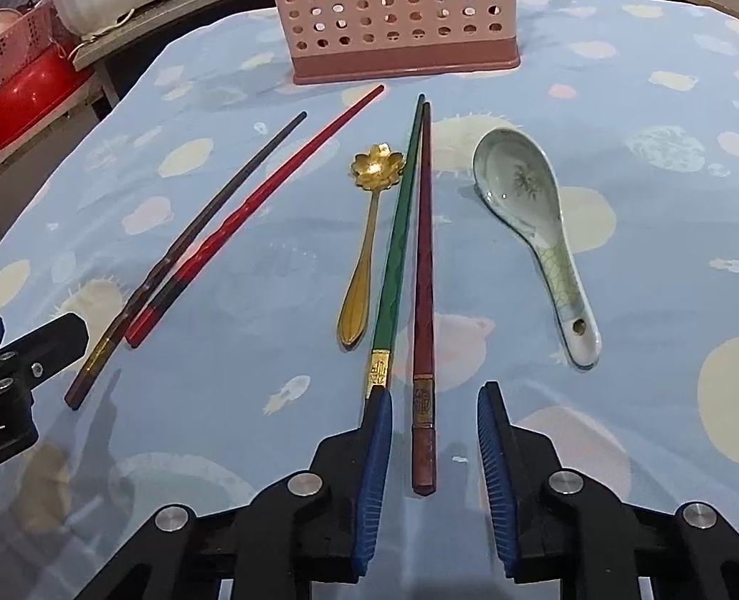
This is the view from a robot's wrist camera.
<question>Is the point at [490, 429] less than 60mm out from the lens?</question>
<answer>No</answer>
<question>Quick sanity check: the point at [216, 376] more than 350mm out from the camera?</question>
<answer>No</answer>
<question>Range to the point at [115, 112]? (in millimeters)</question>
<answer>It's 419mm away.</answer>
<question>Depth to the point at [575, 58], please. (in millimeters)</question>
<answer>I'd say 287mm.</answer>
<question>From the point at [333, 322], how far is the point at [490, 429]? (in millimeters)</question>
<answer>Roughly 93mm.</answer>
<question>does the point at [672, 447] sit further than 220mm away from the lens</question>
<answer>No</answer>
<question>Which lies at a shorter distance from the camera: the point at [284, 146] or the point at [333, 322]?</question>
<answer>The point at [333, 322], by the look of it.</answer>
